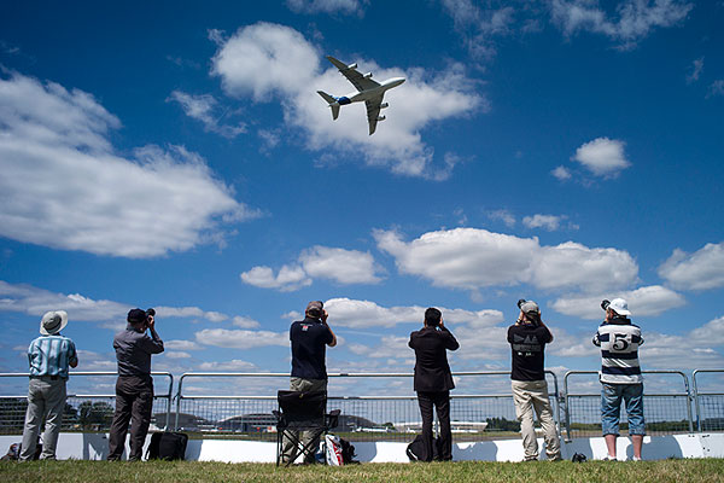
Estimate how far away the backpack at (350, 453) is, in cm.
801.2
